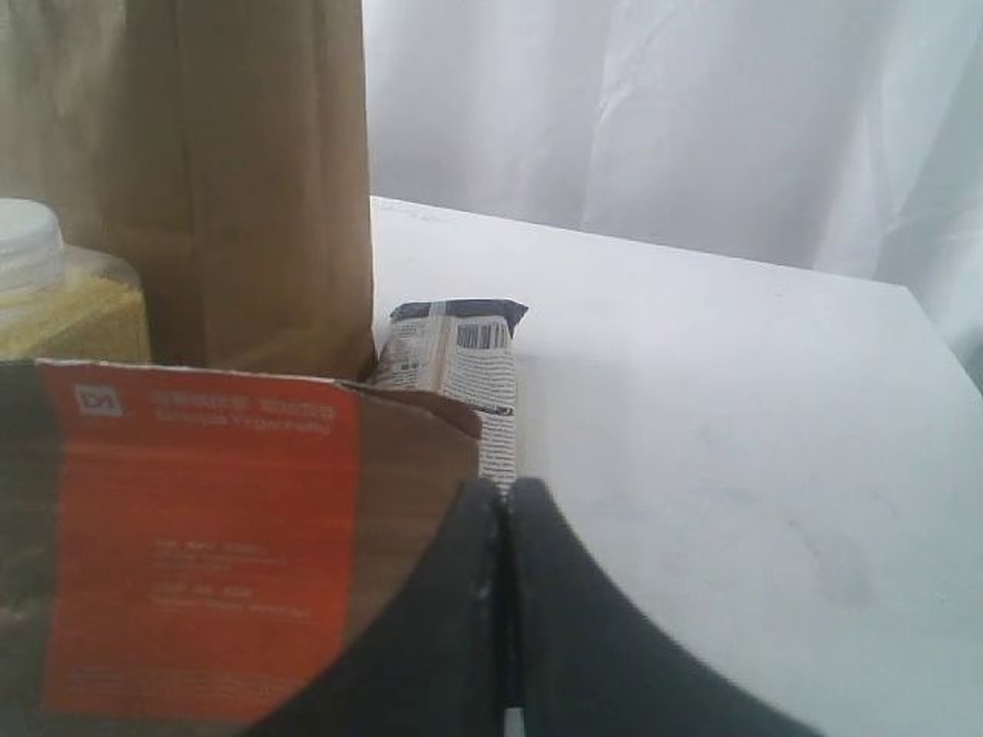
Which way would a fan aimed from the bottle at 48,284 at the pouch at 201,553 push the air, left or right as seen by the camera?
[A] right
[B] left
A
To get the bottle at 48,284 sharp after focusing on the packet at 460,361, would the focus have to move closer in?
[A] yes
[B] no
A
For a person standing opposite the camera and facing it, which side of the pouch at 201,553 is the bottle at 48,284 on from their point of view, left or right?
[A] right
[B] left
A
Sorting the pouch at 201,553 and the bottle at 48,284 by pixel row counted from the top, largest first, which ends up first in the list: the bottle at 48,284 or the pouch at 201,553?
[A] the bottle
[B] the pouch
B
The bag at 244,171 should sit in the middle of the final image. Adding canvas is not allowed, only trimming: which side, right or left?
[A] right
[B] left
A
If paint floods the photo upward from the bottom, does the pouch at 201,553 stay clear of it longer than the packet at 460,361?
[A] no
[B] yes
A
